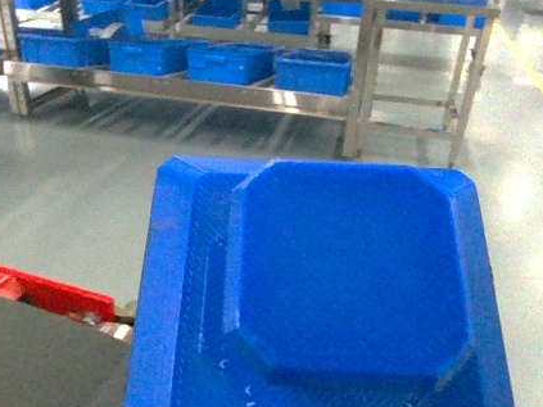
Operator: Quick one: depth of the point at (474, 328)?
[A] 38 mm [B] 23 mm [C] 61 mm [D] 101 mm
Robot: [C] 61 mm
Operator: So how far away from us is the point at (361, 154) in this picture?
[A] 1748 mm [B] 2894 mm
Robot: [B] 2894 mm
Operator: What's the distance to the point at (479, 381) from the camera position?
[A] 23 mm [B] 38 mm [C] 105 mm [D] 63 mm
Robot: [D] 63 mm
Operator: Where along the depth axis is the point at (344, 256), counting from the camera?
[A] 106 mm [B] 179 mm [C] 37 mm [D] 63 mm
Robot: [D] 63 mm
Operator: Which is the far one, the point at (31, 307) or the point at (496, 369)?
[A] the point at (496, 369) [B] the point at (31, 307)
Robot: [B] the point at (31, 307)
